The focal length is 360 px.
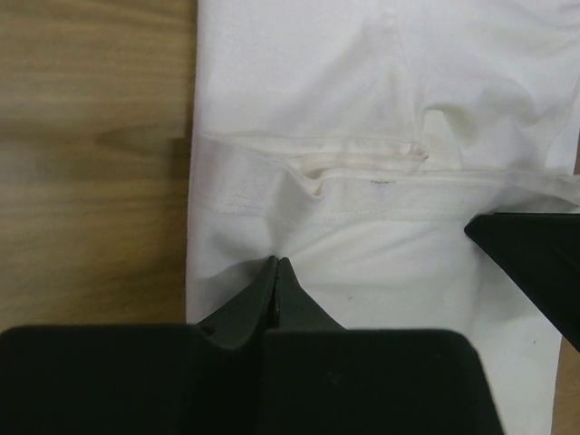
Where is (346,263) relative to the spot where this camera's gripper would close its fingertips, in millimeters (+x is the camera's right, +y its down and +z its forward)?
(32, 1, 16)

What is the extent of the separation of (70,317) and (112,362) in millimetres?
112

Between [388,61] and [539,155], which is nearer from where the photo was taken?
[388,61]

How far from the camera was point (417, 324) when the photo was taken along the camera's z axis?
0.641 feet

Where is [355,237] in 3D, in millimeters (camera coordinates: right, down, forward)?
(29, 7, 165)

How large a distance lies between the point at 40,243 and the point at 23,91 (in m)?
0.05

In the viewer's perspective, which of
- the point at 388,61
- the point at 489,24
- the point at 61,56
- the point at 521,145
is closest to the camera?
the point at 61,56

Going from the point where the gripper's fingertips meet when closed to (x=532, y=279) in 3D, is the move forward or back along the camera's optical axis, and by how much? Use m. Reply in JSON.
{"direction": "forward", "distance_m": 0.018}

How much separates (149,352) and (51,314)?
11.4 centimetres

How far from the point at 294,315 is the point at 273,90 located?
0.09 meters

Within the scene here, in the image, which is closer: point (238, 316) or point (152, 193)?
point (238, 316)

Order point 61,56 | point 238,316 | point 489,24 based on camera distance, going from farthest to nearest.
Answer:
point 489,24 > point 61,56 > point 238,316

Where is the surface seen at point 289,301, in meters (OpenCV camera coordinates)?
(-0.001, 0.021, 0.096)

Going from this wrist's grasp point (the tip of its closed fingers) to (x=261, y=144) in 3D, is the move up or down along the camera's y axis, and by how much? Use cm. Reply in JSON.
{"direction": "up", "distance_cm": 4.9}

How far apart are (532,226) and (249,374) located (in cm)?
16.7

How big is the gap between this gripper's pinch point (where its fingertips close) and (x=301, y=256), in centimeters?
1.2

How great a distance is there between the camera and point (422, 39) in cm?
16.9

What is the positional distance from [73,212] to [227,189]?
0.05 metres

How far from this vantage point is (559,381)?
0.969 feet

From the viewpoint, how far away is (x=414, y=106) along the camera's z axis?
0.17 metres

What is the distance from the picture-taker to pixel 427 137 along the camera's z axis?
0.583 feet

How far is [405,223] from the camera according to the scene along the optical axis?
17.5cm

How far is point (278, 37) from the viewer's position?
140 millimetres

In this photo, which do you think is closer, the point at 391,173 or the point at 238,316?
the point at 238,316

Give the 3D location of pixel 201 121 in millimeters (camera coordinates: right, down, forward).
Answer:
(-34, -37, 132)

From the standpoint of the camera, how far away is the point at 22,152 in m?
0.11

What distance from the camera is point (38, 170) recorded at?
11.3 cm
